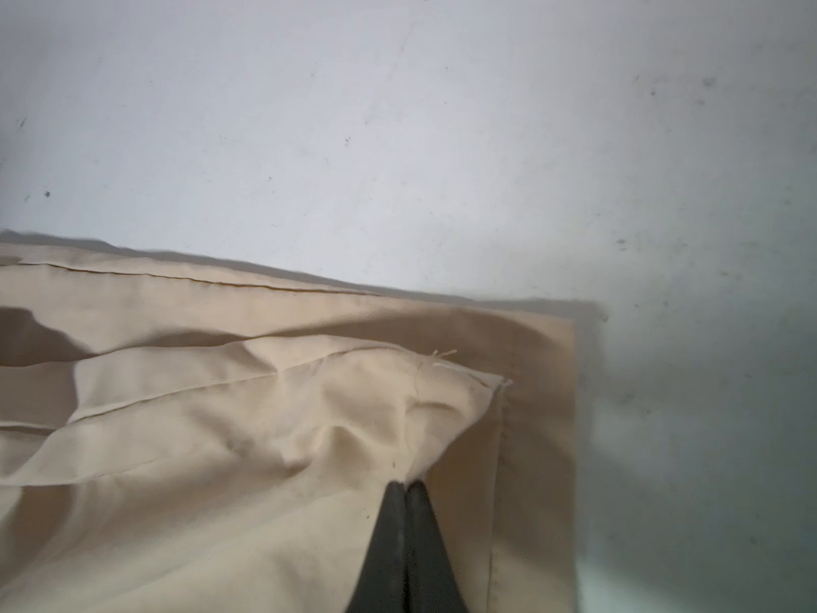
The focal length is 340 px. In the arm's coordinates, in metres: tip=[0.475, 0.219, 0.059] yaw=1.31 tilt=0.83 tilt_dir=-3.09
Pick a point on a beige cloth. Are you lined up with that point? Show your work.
Beige cloth: at (174, 422)
Going straight down, the gripper lands at: (430, 478)
Error right in the picture: about -0.107 m
Error up in the picture: about 0.017 m
Picture right, in the arm's axes = (cos(yaw), sin(yaw)) = (cos(1.31), sin(1.31)) = (0.258, 0.966)
Picture up, in the arm's axes = (-sin(yaw), cos(yaw)) = (-0.966, 0.258)
Move = error right * picture right + error up * picture up = -0.107 * (0.258, 0.966) + 0.017 * (-0.966, 0.258) = (-0.044, -0.099) m
Target = tip + move = (0.475, 0.219) + (-0.044, -0.099) = (0.431, 0.120) m
Distance to move = sqrt((-0.044)^2 + (-0.099)^2) = 0.108 m
Lined up (within 0.02 m)? 0.108 >= 0.02, so no
